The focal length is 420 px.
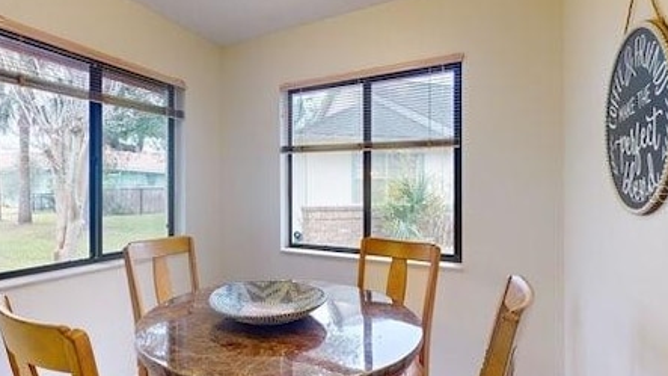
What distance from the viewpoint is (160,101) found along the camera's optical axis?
277 cm

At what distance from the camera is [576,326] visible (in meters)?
1.98

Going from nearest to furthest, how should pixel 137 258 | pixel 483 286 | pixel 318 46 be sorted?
pixel 137 258 → pixel 483 286 → pixel 318 46

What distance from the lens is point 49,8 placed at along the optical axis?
1.99m

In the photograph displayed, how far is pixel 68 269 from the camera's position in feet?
6.96

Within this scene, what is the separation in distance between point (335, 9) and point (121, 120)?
5.03 ft

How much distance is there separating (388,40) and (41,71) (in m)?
1.98

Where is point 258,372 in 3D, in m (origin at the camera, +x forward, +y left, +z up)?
(1.05, 0.20, -0.47)

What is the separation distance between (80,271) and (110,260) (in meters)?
0.25

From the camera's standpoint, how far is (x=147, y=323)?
139 cm

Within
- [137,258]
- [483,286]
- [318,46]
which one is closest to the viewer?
[137,258]

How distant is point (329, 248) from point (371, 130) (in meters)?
0.86

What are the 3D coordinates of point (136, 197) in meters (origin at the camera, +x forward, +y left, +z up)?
(2.62, 1.30, -0.06)

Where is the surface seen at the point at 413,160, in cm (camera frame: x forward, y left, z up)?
(271, -49, 17)

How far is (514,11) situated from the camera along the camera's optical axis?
2.37 m

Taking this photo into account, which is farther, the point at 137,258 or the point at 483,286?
the point at 483,286

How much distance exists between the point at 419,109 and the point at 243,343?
1.89 m

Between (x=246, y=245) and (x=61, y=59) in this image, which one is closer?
(x=61, y=59)

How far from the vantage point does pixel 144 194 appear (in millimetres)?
2681

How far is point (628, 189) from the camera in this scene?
129 cm

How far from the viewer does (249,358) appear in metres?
1.14

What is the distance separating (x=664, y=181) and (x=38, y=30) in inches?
98.5
